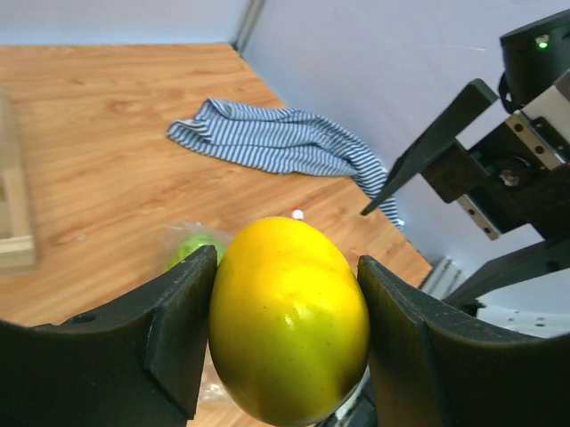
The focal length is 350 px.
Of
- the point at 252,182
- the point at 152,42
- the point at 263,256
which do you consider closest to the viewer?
the point at 263,256

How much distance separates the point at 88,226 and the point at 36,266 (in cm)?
7.3

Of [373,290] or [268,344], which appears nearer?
[268,344]

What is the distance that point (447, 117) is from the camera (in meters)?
0.244

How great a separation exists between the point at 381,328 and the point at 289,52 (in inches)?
32.84

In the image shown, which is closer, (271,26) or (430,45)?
(430,45)

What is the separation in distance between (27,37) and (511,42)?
678 millimetres

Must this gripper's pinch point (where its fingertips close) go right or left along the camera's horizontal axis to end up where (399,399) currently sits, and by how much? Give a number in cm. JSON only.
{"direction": "right", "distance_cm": 3.0}

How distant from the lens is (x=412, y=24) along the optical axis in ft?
2.118

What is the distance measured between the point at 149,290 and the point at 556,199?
0.261m

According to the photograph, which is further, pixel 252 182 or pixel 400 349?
pixel 252 182

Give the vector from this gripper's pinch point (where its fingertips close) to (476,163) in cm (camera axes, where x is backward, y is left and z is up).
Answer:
(-11.6, -14.3, 6.0)

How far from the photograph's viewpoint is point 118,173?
1.623 ft

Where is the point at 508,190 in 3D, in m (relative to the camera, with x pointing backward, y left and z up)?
(-0.264, -0.167, 0.020)

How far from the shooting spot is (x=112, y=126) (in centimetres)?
53.7

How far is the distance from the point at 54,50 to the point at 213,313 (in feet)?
2.167

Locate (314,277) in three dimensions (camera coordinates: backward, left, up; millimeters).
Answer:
(-106, -7, -18)

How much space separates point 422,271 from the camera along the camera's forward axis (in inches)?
27.58

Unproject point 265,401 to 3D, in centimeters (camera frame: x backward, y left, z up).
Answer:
(-9.6, 0.7, -5.1)

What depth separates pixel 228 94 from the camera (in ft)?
2.390

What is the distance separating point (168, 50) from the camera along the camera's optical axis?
721 millimetres

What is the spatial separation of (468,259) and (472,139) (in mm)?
262

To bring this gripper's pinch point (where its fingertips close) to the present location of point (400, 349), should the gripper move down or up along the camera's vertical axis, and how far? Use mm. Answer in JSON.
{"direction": "down", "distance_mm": 17}

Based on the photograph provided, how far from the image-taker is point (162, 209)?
0.495 meters

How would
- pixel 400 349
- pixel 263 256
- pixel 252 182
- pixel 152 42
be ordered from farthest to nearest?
pixel 152 42 → pixel 252 182 → pixel 263 256 → pixel 400 349

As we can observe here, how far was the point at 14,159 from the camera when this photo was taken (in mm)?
380

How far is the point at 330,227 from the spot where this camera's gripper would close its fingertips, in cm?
49.9
